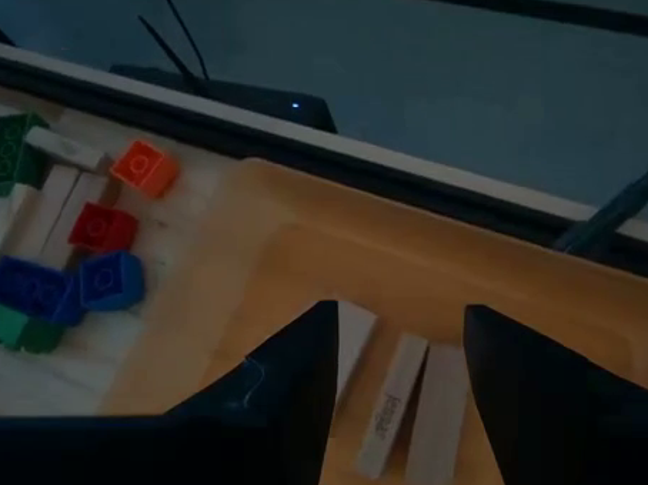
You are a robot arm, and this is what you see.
Check whether the orange tray at [331, 238] lies right of the TCP. Answer yes or no.
No
How far forward, along the gripper's axis, is the orange tray at [331, 238] from the tips of the jaws (inches)? Roughly is fine.
8 in
